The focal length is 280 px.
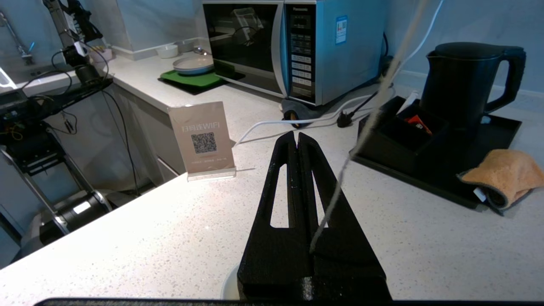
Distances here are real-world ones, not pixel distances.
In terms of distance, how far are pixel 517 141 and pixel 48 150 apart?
152.2 cm

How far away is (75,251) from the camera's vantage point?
0.440 metres

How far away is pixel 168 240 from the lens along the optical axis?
0.447 meters

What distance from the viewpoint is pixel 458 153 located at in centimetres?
56.7

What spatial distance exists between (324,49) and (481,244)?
20.19 inches

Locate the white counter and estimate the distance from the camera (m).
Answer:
[127,242], 0.449 m

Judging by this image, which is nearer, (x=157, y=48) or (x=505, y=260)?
(x=505, y=260)

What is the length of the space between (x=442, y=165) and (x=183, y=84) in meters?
0.901

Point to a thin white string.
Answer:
(339, 187)

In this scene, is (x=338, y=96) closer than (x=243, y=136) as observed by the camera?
No

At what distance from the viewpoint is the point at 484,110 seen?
0.588 metres

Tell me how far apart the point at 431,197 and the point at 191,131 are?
454 millimetres

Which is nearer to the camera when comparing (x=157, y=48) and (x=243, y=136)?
(x=243, y=136)

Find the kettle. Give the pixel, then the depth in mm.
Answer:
(463, 85), 547 mm

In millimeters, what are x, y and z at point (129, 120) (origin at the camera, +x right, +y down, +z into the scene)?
(-756, -191, 1459)

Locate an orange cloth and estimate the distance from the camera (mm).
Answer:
(506,174), 441 mm

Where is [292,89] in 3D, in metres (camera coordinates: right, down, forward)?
(0.058, -0.189, 0.777)

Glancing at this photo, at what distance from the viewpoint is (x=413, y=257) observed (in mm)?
392

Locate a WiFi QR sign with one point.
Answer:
[203,140]

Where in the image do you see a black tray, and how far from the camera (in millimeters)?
(425, 179), 500 millimeters

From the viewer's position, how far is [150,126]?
1274mm

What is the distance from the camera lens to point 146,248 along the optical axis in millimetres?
437

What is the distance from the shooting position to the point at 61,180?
1.238 m
